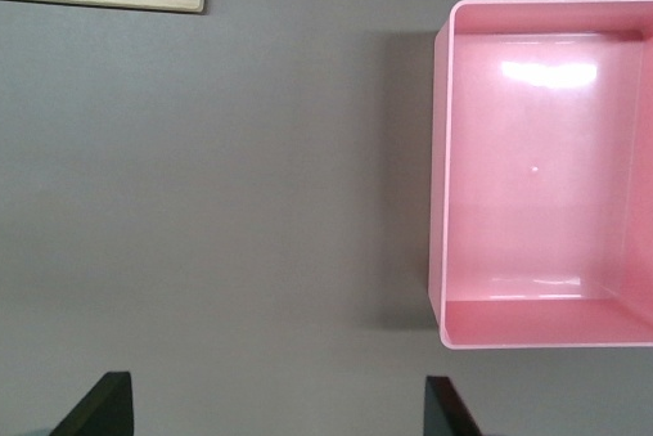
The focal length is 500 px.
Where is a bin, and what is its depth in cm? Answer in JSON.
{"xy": [438, 170], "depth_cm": 49.4}
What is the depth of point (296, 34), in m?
0.528
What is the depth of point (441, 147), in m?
0.474
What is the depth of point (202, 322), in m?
0.585
